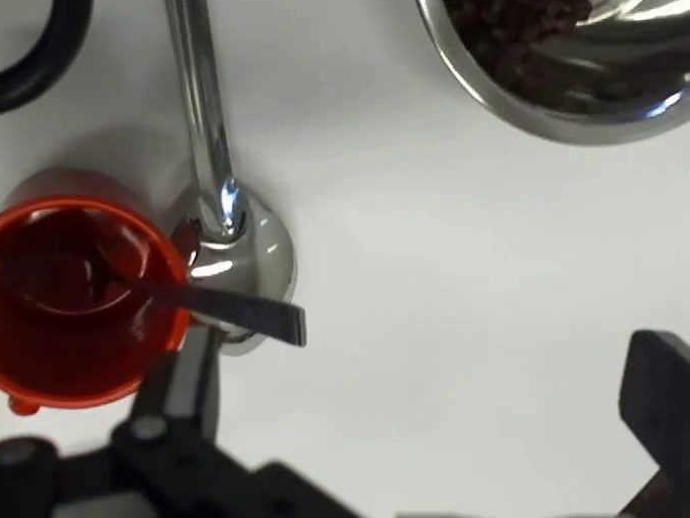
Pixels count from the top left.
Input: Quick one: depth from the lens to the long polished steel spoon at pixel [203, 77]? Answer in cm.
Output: 34.7 centimeters
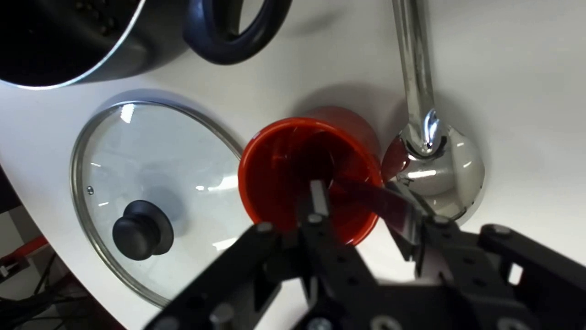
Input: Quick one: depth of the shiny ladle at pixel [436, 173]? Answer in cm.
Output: 24.9 centimeters
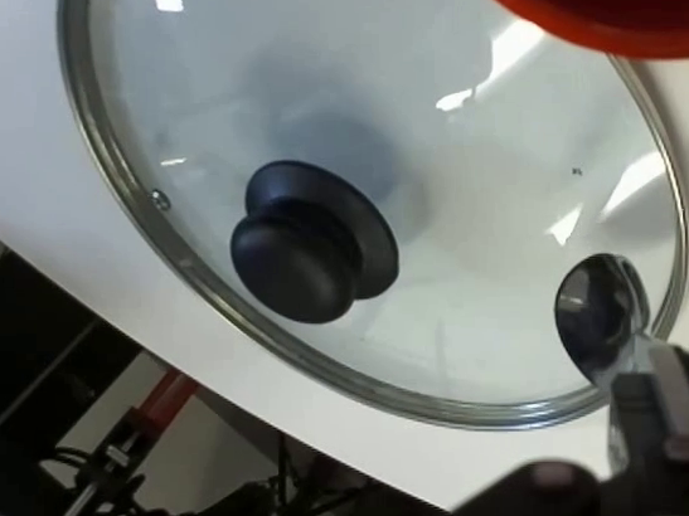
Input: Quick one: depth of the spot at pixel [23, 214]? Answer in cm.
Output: 49.4 centimeters
